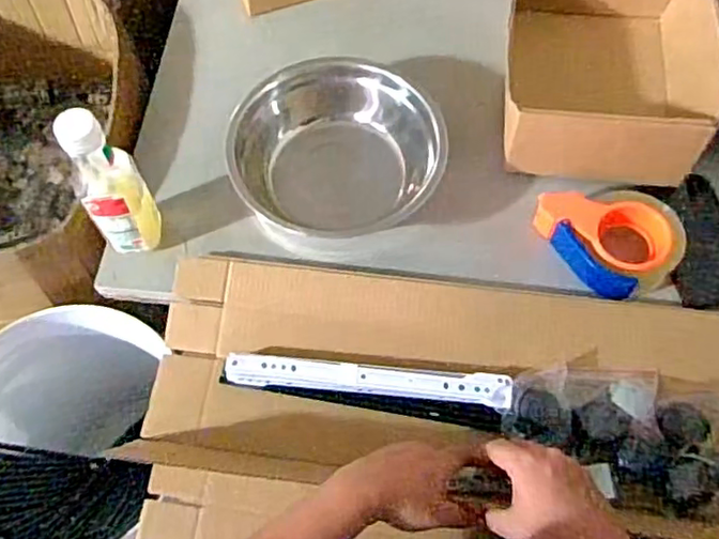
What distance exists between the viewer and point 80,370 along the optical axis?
884mm

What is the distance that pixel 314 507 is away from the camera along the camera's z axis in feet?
1.710

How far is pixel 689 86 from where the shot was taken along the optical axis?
0.812 m

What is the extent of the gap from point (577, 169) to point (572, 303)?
6.08 inches

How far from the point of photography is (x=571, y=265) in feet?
2.449

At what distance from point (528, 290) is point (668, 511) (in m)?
0.257

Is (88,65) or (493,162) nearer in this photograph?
(493,162)

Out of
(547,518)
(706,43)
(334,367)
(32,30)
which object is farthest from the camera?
(32,30)

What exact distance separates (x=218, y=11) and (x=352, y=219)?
14.36 inches

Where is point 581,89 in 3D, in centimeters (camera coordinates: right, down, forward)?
(28.6, -23.3, 87.4)

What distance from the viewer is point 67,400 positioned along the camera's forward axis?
0.885 meters

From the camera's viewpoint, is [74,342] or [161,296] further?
[74,342]

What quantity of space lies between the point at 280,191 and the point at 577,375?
39.4 cm

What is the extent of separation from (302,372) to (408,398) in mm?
115

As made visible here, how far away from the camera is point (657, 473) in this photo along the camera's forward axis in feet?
2.145

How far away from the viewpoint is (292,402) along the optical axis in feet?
2.413

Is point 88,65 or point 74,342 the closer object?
point 74,342

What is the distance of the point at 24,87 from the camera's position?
3.396ft

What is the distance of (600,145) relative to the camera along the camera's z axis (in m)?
0.755

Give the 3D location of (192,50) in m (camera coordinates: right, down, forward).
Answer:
(-0.233, -0.304, 0.903)

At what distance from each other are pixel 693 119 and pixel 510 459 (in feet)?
1.353

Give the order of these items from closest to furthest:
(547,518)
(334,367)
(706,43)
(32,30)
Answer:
(547,518) < (334,367) < (706,43) < (32,30)

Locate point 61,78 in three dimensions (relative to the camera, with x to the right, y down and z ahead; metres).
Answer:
(-0.488, -0.313, 1.053)
